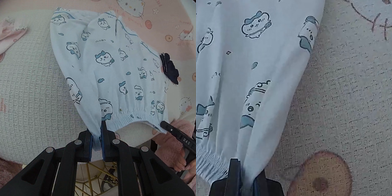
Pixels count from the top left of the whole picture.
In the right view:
camera depth of the table cover at pixel (385, 99) = 5.6 inches
the table cover at pixel (385, 99) distance from pixel (204, 25) = 7.9 inches
direct distance pixel (286, 22)–pixel (266, 8) = 1.4 inches
pixel (202, 154)/pixel (286, 22) farther from lens = pixel (286, 22)
